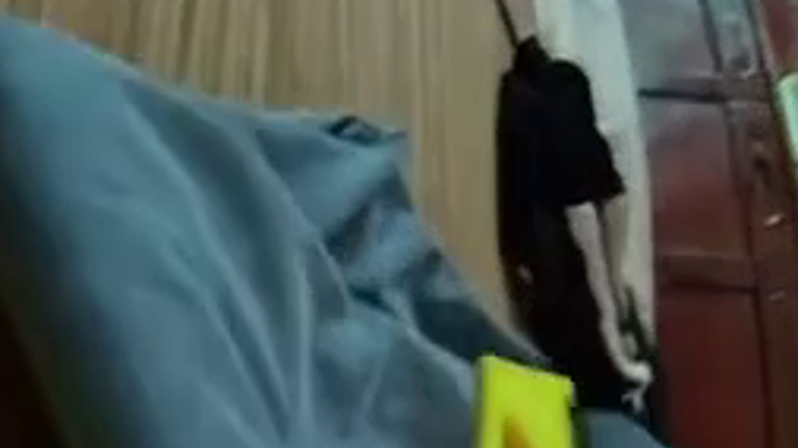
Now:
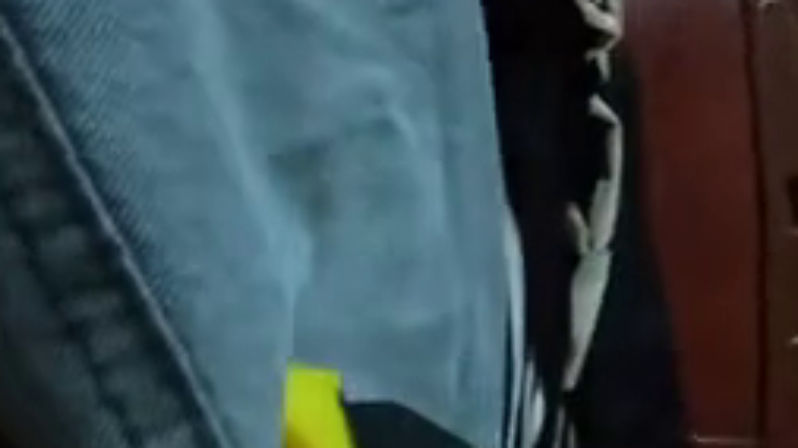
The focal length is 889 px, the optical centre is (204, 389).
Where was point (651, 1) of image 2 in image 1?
[676, 310]
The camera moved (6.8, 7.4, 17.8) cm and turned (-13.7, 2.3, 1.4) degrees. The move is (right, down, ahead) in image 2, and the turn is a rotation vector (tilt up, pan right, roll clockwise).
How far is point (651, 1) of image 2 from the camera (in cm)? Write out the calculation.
Same point in image 1: (676, 310)
Lens distortion: too large to triangulate
Estimated depth ~ 105.5 cm
